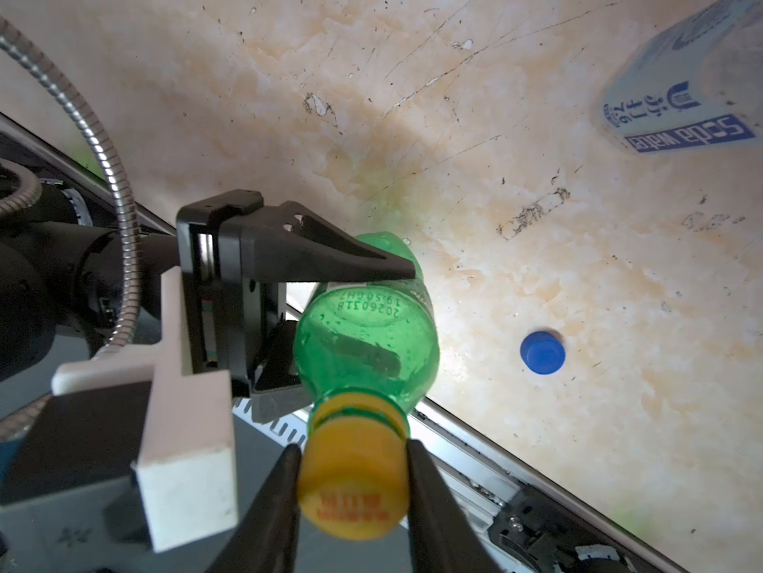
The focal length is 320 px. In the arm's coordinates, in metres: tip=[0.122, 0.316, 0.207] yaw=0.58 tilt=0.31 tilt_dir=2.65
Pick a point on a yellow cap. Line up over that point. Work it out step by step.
Yellow cap: pixel (352, 482)
Where the gripper would land: (356, 465)
Gap right in the picture ≈ 0.001 m
Gap up in the picture ≈ 0.009 m, ignoring height (the point only appears below the landing spot because of the viewpoint)
Picture right, in the arm's axes = (cos(yaw), sin(yaw)) = (cos(0.58), sin(0.58)) = (0.836, 0.548)
Picture up, in the arm's axes = (-sin(yaw), cos(yaw)) = (-0.548, 0.836)
Move = gap right × picture right + gap up × picture up = 0.001 × (0.836, 0.548) + 0.009 × (-0.548, 0.836) = (-0.004, 0.008) m
Target = tip + move = (0.122, 0.316) + (-0.004, 0.008) = (0.118, 0.324) m
Distance to move = √((-0.004)² + 0.008²) = 0.009 m
Lined up already (within 0.02 m)? 0.009 < 0.02, so yes
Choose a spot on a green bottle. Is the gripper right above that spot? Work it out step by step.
Green bottle: pixel (365, 343)
Where the gripper would land: (356, 465)
Gap right in the picture ≈ -0.002 m
Gap up in the picture ≈ 0.025 m
Picture right, in the arm's axes = (cos(yaw), sin(yaw)) = (cos(0.58), sin(0.58)) = (0.836, 0.548)
Picture up, in the arm's axes = (-sin(yaw), cos(yaw)) = (-0.548, 0.836)
Move = gap right × picture right + gap up × picture up = -0.002 × (0.836, 0.548) + 0.025 × (-0.548, 0.836) = (-0.015, 0.020) m
Target = tip + move = (0.122, 0.316) + (-0.015, 0.020) = (0.107, 0.336) m
Distance to move = √((-0.015)² + 0.020²) = 0.025 m
Lined up (within 0.02 m)? 0.025 ≥ 0.02, so no
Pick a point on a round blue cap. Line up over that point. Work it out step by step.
Round blue cap: pixel (543, 355)
Where the gripper would land: (356, 465)
Gap right in the picture ≈ 0.130 m
Gap up in the picture ≈ -0.040 m, ignoring height (the point only appears above the landing spot because of the viewpoint)
Picture right, in the arm's axes = (cos(yaw), sin(yaw)) = (cos(0.58), sin(0.58)) = (0.836, 0.548)
Picture up, in the arm's axes = (-sin(yaw), cos(yaw)) = (-0.548, 0.836)
Move = gap right × picture right + gap up × picture up = 0.130 × (0.836, 0.548) + (-0.040) × (-0.548, 0.836) = (0.131, 0.038) m
Target = tip + move = (0.122, 0.316) + (0.131, 0.038) = (0.253, 0.354) m
Distance to move = √(0.131² + 0.038²) = 0.136 m
Lined up already (within 0.02 m)? 0.136 ≥ 0.02, so no
